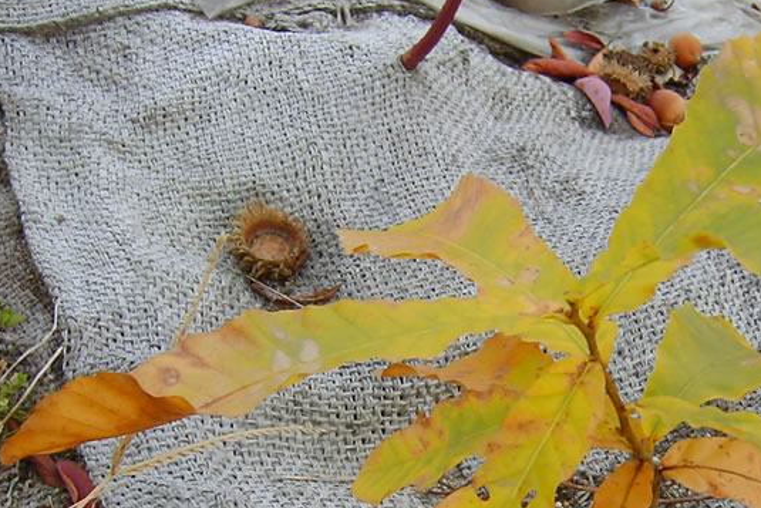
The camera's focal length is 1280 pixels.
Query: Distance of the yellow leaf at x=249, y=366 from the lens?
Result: 35.8 cm
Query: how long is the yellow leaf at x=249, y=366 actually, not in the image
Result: 14.6 cm
